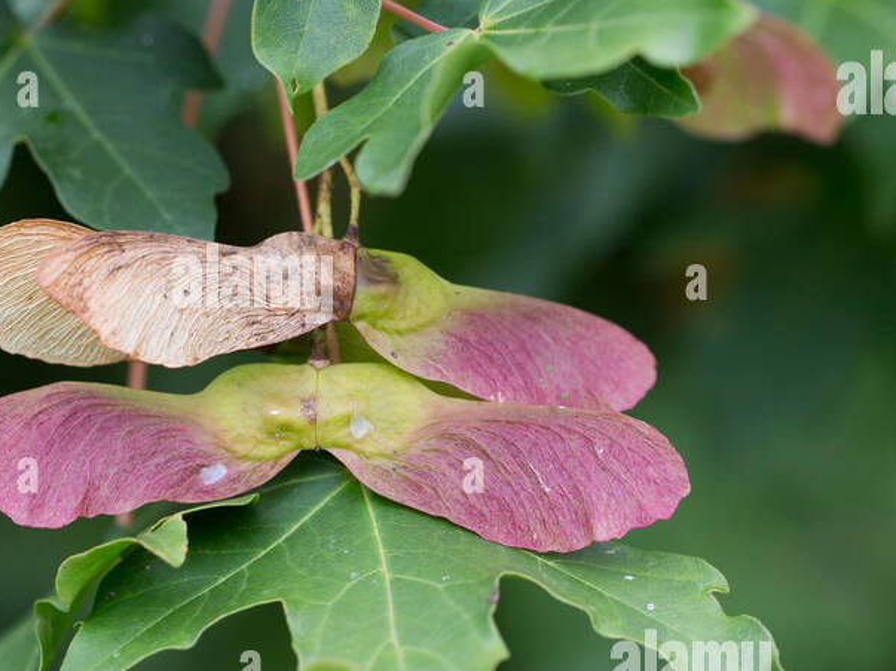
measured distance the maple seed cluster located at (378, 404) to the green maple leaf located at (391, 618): 18 millimetres.
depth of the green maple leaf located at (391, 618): 178 millimetres.
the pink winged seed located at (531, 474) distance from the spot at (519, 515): 3 millimetres.
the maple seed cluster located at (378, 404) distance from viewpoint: 189 millimetres.
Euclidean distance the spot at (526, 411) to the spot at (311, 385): 16 millimetres.
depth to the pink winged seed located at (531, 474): 185 millimetres.
